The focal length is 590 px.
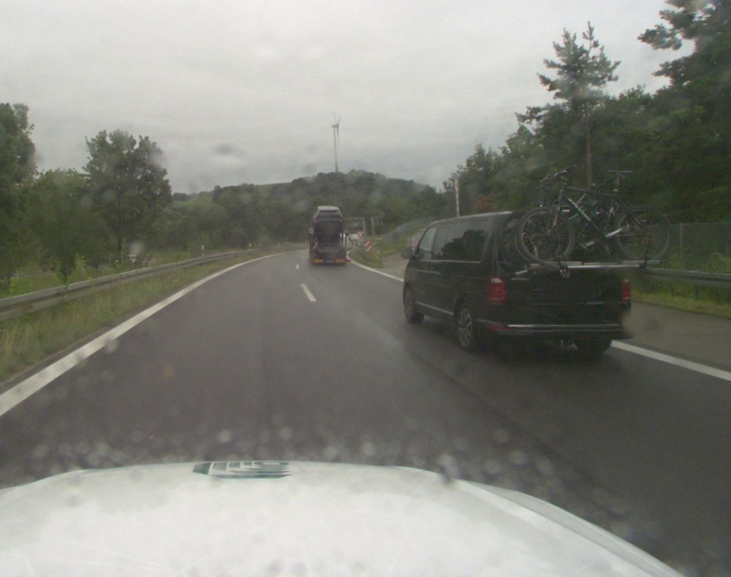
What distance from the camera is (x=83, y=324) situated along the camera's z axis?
9364 mm

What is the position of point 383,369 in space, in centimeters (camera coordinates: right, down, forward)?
(14, 95, 733)

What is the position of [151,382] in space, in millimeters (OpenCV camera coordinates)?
(-2321, 1023, 6108)

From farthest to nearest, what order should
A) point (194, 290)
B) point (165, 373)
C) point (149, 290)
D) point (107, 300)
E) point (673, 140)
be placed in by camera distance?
point (673, 140) > point (194, 290) > point (149, 290) > point (107, 300) > point (165, 373)

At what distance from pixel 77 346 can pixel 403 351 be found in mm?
4602

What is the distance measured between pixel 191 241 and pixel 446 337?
971 inches

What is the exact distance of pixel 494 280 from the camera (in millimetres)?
7401

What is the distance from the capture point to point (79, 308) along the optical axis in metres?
9.91

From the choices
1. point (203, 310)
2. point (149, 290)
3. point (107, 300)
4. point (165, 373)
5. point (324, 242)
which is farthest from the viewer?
point (324, 242)

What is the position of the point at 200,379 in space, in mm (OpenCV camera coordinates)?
(-1831, 1003, 6326)

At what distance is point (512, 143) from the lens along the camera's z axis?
7910cm

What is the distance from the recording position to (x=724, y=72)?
69.2 ft

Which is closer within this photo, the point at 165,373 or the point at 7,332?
the point at 165,373

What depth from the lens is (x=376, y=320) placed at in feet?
37.8

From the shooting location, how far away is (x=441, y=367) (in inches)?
291

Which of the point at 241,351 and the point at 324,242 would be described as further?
the point at 324,242

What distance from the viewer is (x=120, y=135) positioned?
33863 millimetres

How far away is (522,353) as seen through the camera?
280 inches

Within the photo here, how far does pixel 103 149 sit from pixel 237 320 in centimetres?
2864

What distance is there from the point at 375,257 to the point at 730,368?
111ft

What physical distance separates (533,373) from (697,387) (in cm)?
156

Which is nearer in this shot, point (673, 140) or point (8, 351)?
point (8, 351)

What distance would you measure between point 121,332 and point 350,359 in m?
4.21
